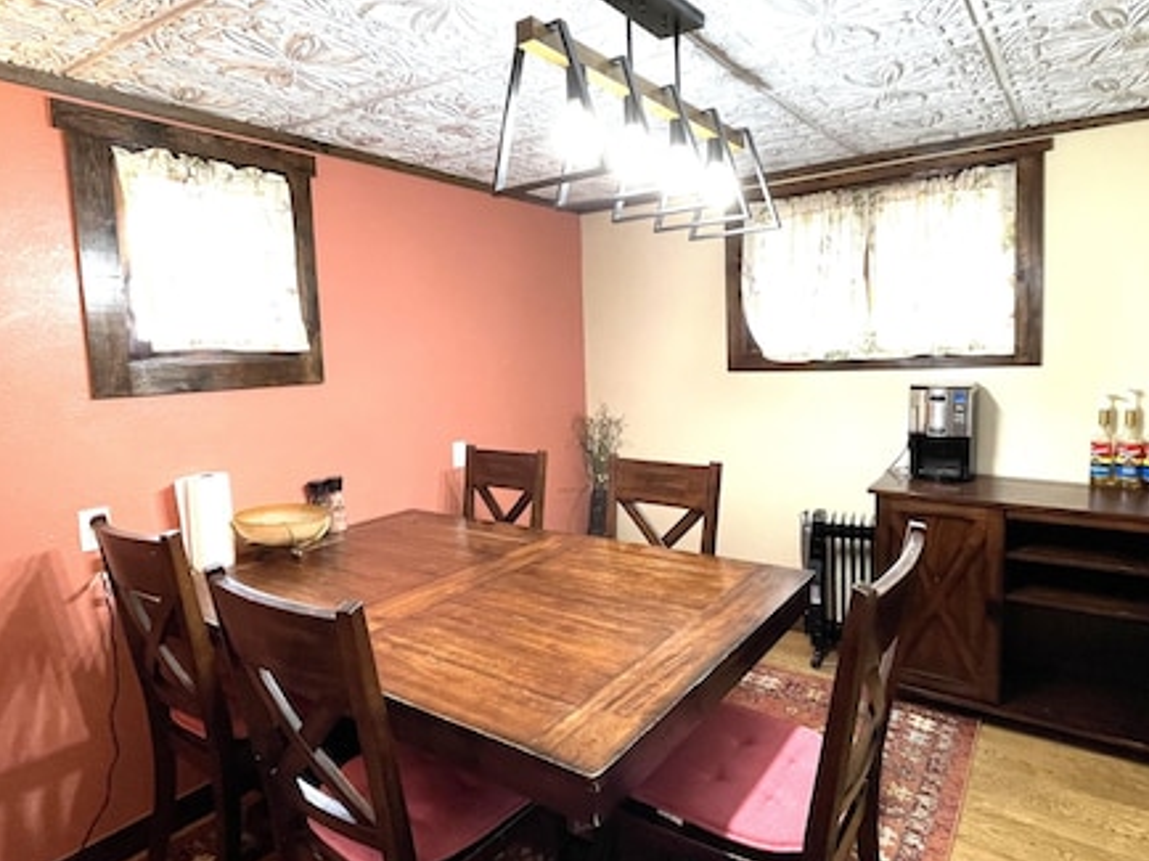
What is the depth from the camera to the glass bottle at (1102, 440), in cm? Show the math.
Opposite edges: (1107, 395), (1101, 486)
Real size across the line of sight ≈ 36.0 cm
Apparent size = √((1107 − 1101)² + (486 − 395)²) = 91 px
Focal length ≈ 670 px
Depth = focal length × real size ÷ apparent size = 670 × 36.0 ÷ 91 = 265.1 cm
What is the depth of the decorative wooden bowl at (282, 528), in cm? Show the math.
Opposite edges: (232, 526), (332, 520)
Real size across the line of sight ≈ 32.5 cm
Apparent size = √((332 − 232)² + (526 − 520)²) = 100 px
Depth = focal length × real size ÷ apparent size = 670 × 32.5 ÷ 100 = 217.8 cm
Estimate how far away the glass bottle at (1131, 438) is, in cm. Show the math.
Opposite edges: (1134, 389), (1128, 487)
Real size across the line of sight ≈ 37.9 cm
Apparent size = √((1134 − 1128)² + (487 − 389)²) = 98 px
Depth = focal length × real size ÷ apparent size = 670 × 37.9 ÷ 98 = 259.1 cm
